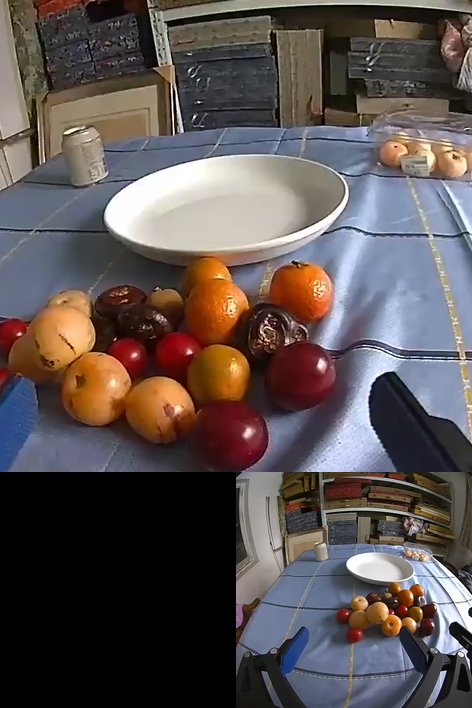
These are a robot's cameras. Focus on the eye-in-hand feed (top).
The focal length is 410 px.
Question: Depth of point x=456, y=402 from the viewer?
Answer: Approx. 20.7 centimetres

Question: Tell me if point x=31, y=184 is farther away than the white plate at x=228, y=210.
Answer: Yes

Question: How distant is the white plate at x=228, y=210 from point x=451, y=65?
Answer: Approx. 116.6 centimetres

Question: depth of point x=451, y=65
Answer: Approx. 115.5 centimetres

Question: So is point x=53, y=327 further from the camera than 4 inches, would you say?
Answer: Yes

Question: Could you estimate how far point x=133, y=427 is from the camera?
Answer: Approx. 20.4 centimetres

